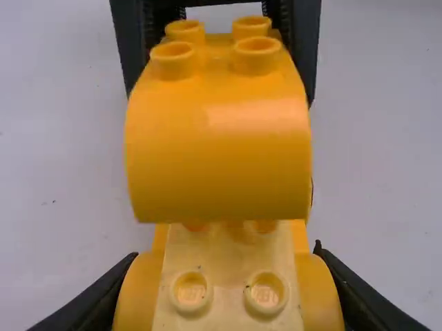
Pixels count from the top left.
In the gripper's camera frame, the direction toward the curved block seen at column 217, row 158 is up.
